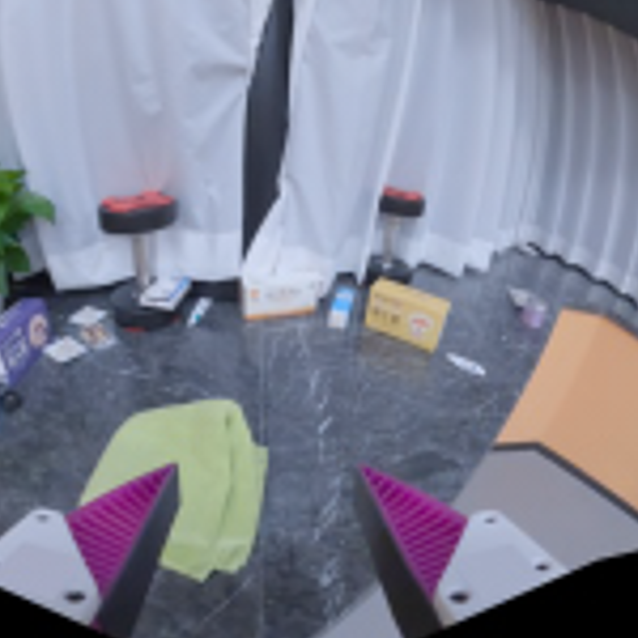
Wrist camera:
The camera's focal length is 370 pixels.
How far is the surface at column 431, row 125 to the surface at column 350, row 142 (inches)?

13.3

the surface at column 538, row 406 further than 130 inches from cam

no

I want to know how far the surface at column 350, row 142 is from the camera. Give it in inches.

28.3

Quick one: the surface at column 23, row 342 or the surface at column 431, row 299, which is farther out from the camera?

surface at column 431, row 299

From the camera, how far is the surface at column 431, row 316 (inches)?

29.7

